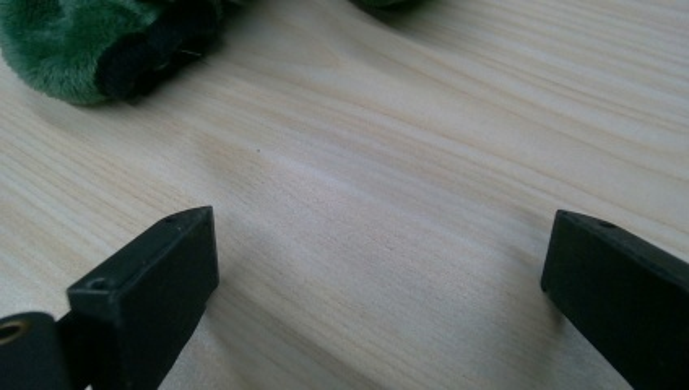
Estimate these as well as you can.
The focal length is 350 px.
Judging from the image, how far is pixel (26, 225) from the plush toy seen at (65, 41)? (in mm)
about 59mm
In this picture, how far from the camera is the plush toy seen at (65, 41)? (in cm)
about 11.1cm
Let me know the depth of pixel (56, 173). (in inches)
about 4.5in
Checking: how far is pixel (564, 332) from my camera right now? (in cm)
about 9.3cm
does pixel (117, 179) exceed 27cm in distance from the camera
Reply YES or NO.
NO
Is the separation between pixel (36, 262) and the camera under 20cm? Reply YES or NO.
YES
